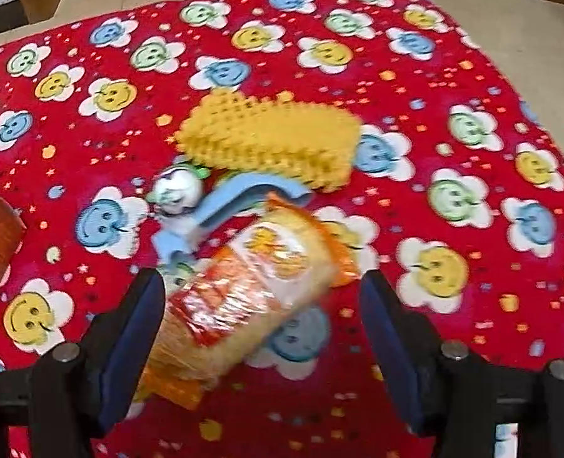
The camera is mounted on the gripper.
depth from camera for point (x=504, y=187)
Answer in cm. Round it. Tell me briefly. Approximately 19 centimeters.
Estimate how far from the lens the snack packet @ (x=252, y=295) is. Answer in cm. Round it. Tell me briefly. 14 centimeters from the camera.
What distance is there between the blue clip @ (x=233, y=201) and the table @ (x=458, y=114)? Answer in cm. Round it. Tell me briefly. 16 centimeters or so.
